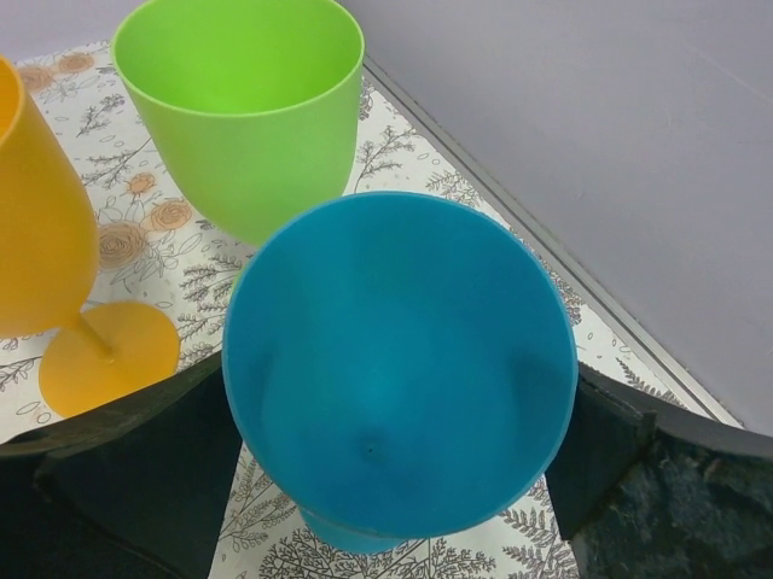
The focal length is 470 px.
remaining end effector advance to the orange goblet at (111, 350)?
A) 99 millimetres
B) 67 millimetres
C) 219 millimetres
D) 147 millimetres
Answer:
B) 67 millimetres
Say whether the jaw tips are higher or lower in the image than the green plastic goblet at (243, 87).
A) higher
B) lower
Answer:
B) lower
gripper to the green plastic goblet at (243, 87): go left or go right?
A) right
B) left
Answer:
B) left
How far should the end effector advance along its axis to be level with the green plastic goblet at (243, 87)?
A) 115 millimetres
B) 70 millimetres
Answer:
A) 115 millimetres
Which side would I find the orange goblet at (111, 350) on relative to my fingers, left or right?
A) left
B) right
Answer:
A) left
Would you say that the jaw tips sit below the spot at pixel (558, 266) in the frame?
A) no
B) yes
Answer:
B) yes
